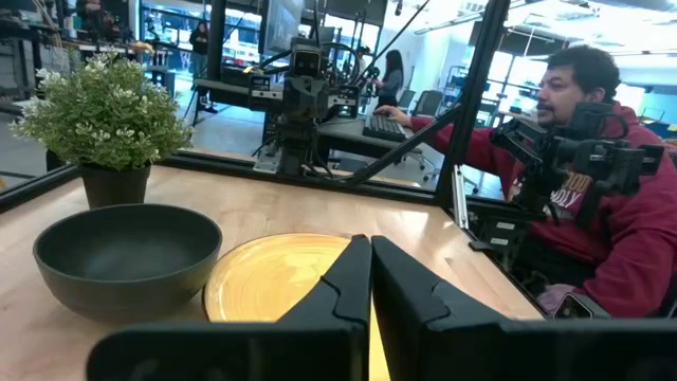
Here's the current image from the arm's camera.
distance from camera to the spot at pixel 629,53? 408.4 centimetres.
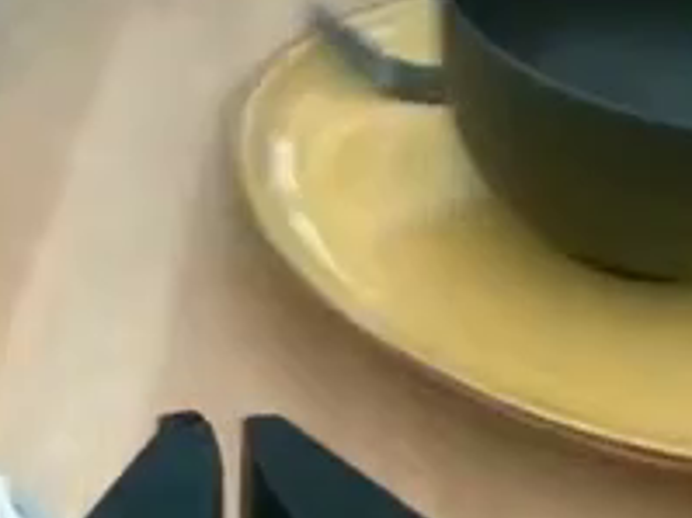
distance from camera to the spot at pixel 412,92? 44.5 centimetres.
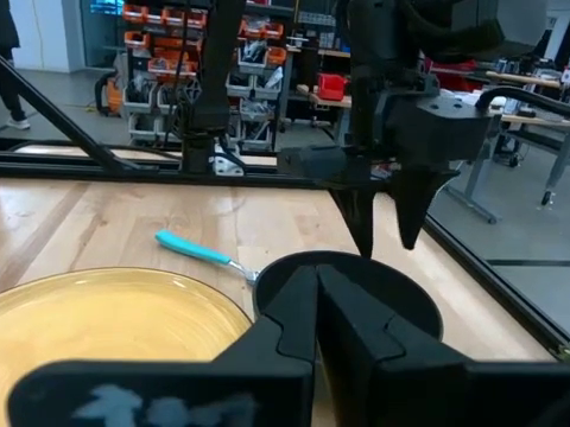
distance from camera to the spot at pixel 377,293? 36.4 centimetres.
